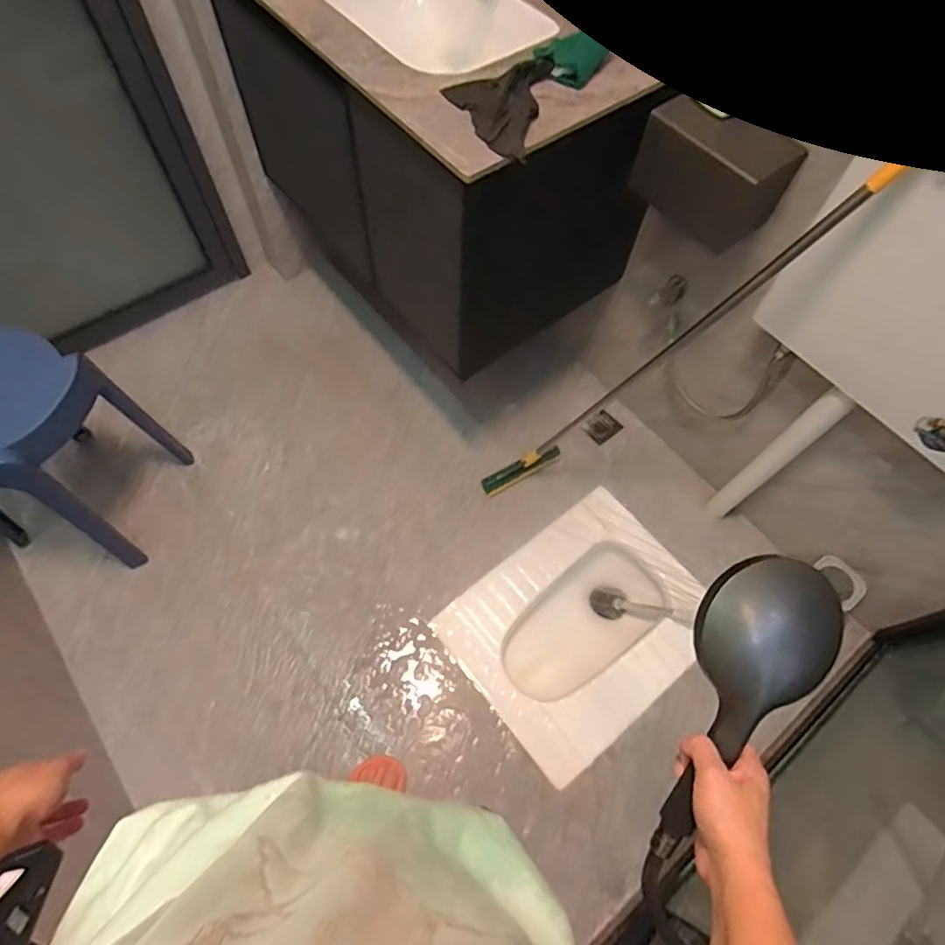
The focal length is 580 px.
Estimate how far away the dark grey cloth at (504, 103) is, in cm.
79.6
